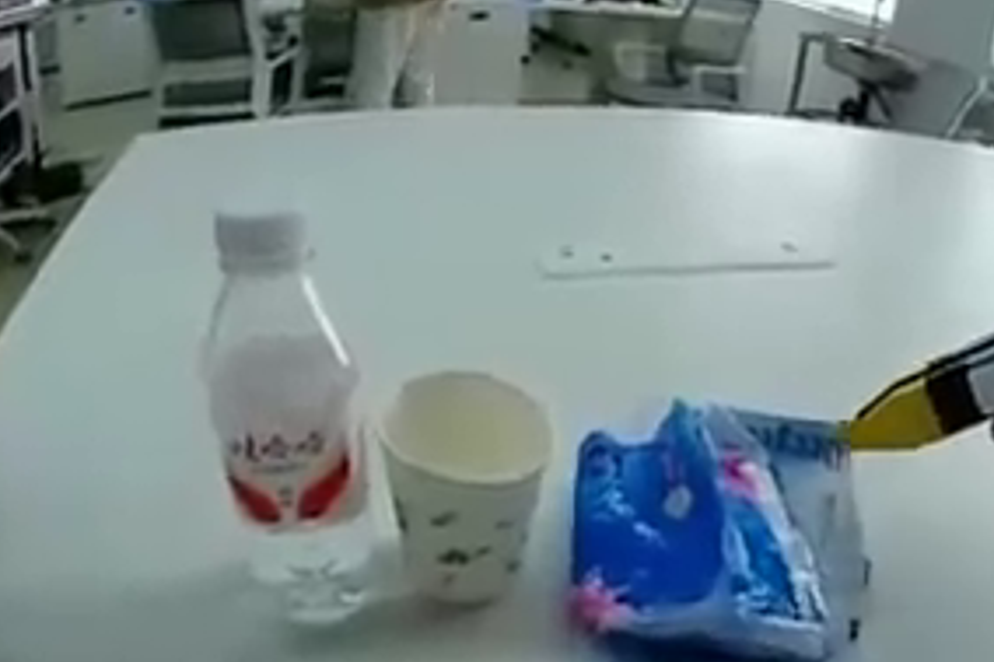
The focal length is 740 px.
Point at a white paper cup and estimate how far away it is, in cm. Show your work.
Position in the image: (460, 436)
Edges: (467, 373), (467, 600)
Apparent span = 600 - 373 = 227 px
Actual span ≈ 9.4 cm
Distance = focal length * actual span / apparent span = 740 * 9.4 / 227 = 30.6 cm
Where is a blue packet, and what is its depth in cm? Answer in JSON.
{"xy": [694, 558], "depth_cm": 29.8}
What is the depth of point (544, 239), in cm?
63.5
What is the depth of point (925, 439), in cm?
29.5
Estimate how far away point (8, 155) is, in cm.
201.5
